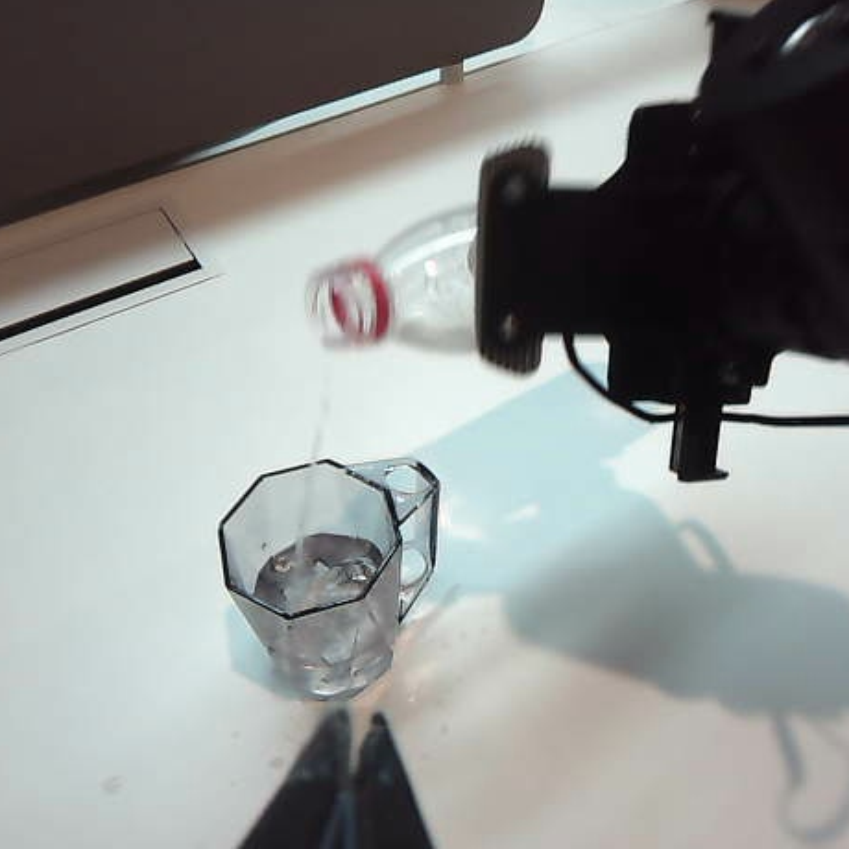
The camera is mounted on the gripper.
required lateral move for the mug = left
